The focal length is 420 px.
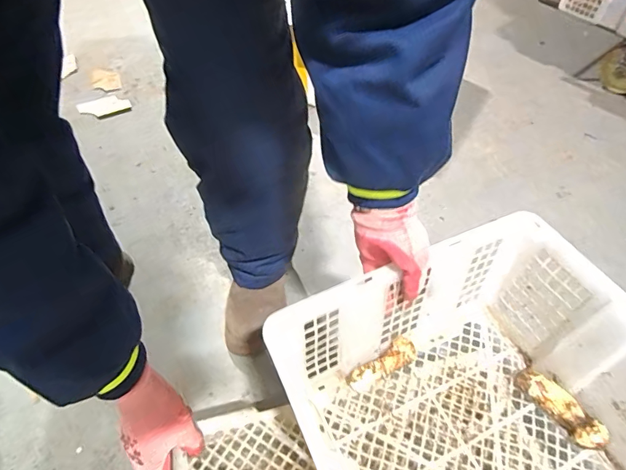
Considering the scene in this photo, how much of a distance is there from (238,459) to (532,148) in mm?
967

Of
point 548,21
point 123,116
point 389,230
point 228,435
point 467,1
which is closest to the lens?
point 467,1

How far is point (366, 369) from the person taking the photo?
1.687ft

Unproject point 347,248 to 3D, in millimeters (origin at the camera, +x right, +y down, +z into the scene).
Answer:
(74, 28, 886)

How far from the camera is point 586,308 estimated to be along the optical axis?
46.2 cm

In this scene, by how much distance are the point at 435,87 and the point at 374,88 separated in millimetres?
45

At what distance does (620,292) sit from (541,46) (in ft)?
4.198

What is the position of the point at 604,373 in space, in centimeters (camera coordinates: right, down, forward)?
(32.6, 15.5, 46.8)

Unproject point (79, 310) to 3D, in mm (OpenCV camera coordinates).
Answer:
(-191, 62, 343)

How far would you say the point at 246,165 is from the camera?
1.524 feet

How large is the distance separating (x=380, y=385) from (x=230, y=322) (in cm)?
30.2

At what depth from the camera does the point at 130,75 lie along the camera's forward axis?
4.245ft

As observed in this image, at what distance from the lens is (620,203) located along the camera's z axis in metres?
0.923

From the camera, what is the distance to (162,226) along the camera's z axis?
92.8 centimetres

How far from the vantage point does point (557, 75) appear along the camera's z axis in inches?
48.14

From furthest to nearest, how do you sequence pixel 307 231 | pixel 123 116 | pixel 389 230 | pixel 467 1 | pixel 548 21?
pixel 548 21 > pixel 123 116 > pixel 307 231 > pixel 389 230 > pixel 467 1

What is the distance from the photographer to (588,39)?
4.421 feet

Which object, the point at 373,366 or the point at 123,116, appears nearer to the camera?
the point at 373,366

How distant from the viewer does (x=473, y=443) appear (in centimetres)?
49.2

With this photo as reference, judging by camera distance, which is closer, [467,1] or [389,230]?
[467,1]

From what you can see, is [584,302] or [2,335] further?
[584,302]

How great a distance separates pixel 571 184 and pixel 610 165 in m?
0.126

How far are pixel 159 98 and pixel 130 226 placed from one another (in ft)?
1.647
